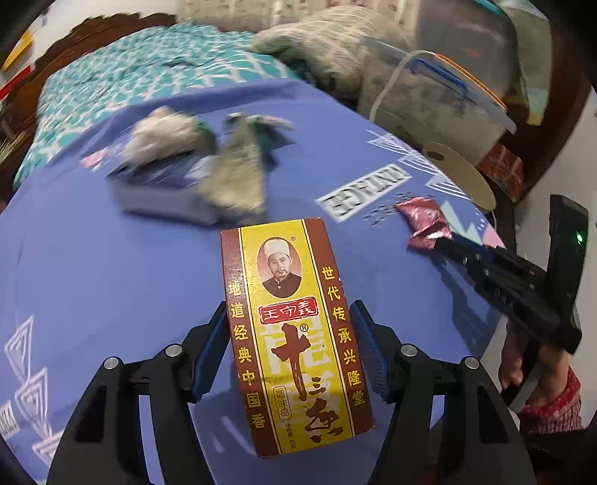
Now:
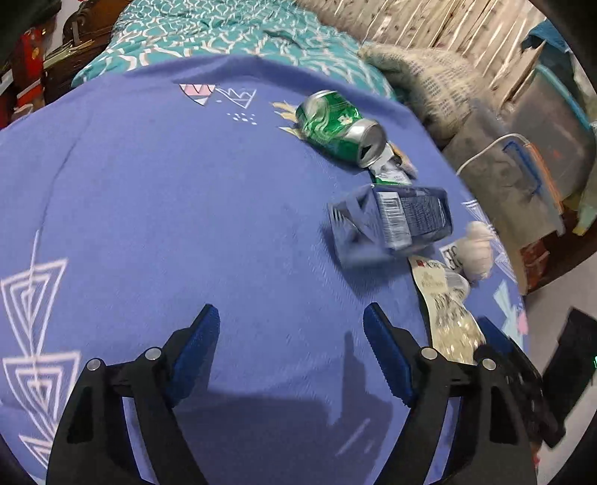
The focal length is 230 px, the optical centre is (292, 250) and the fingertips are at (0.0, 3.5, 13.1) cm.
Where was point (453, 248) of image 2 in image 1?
[343, 192]
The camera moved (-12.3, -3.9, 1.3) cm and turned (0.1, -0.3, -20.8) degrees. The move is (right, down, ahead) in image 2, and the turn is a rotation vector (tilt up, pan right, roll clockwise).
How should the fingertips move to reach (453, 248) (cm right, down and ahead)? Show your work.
Same point in image 1: (343, 192)
Lens distortion: too large to triangulate
Estimated depth ≈ 23.4 cm
Right of the camera ≈ 19.9 cm
Down from the camera ≈ -0.3 cm
From the fingertips = (right, down, depth) − fingertips = (19.9, -0.3, 23.4) − (0.0, 3.5, 13.1) = (19.9, -3.8, 10.3) cm
Is that point where the fingertips would close? no
